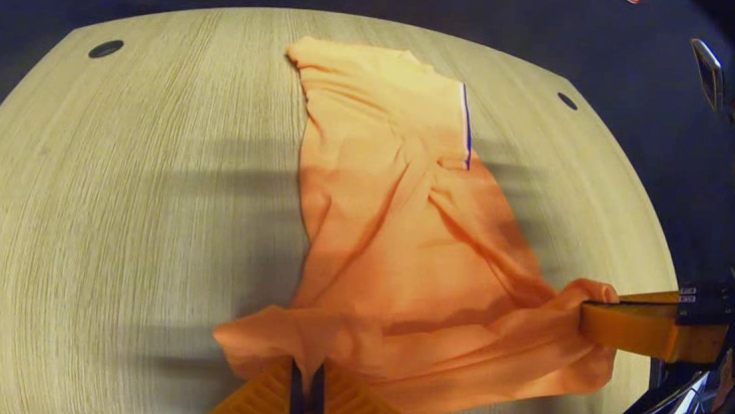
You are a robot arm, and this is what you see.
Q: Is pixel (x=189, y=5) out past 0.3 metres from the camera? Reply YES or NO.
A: YES
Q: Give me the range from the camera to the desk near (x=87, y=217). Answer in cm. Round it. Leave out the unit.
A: 18
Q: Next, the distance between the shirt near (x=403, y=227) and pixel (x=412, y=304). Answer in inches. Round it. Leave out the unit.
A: 3
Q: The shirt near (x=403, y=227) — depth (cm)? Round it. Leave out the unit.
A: 24
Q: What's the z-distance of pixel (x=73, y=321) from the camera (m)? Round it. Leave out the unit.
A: 0.14
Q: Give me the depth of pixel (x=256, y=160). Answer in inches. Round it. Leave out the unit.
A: 10
